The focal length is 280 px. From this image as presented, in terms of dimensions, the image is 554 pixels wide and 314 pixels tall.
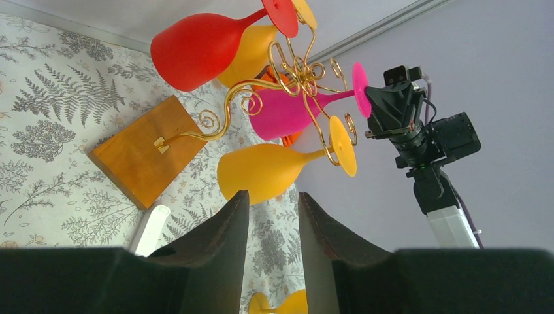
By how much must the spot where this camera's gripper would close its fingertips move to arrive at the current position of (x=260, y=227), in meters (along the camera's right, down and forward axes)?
(-0.043, 0.154, 0.567)

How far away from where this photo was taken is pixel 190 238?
84 millimetres

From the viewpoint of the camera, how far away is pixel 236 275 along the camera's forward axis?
0.104m

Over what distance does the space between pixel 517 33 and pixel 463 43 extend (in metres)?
0.109

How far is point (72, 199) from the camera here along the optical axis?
38.8 cm

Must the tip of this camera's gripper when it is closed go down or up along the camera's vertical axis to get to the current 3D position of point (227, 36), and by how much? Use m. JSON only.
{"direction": "up", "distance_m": 0.160}

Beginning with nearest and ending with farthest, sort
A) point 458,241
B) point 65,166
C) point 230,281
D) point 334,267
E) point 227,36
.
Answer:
point 334,267 → point 230,281 → point 227,36 → point 65,166 → point 458,241

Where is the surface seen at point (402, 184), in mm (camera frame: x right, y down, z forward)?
(367, 73, 832)

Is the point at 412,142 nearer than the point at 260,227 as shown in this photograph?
Yes

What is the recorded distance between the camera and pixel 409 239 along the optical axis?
834mm

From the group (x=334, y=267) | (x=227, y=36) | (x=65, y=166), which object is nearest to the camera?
(x=334, y=267)

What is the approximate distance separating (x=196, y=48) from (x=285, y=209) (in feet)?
1.957

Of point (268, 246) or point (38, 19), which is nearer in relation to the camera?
point (38, 19)

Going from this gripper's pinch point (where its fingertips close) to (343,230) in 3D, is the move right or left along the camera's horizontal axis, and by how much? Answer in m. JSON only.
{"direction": "right", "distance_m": 0.023}

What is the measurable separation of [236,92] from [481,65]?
2.197 feet

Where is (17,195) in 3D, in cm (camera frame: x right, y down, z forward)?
(-32.1, 4.3, 34.2)

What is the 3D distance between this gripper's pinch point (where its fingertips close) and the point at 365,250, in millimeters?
80

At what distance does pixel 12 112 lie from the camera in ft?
1.186

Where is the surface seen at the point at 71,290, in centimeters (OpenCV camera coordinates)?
(-2.3, 1.4, 3.0)

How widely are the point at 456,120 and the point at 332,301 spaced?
489mm

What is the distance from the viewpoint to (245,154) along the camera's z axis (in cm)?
37.0

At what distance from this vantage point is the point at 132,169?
45.3 cm

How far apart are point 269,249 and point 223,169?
0.406m

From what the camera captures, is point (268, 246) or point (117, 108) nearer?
point (117, 108)

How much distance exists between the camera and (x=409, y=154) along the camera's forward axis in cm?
49.1

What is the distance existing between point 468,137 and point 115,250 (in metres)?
0.527

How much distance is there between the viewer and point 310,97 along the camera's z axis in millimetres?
390
